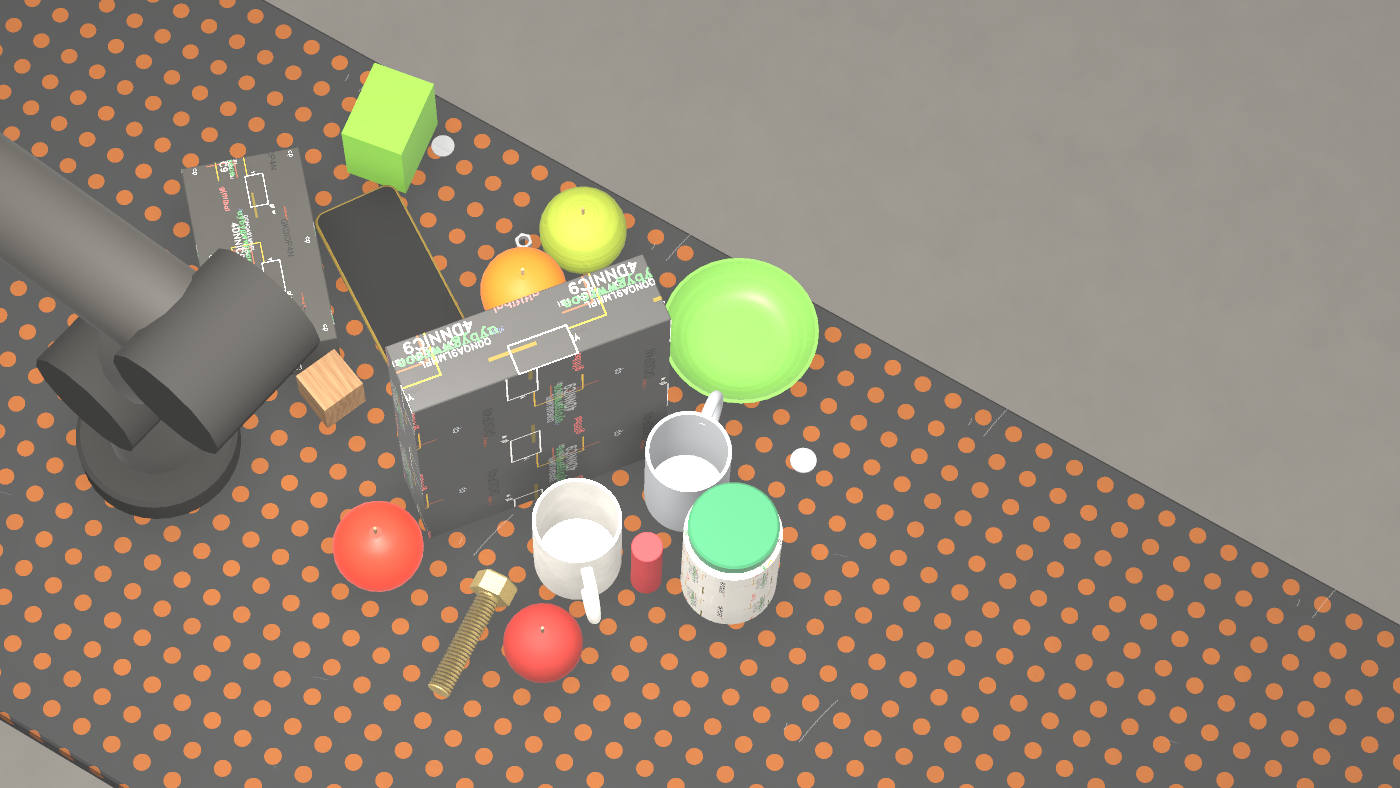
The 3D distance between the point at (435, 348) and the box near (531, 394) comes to 0.09 meters.
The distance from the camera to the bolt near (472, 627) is 2.89 meters.
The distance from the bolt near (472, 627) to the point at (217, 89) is 0.54 meters.
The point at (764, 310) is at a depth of 3.02 meters.
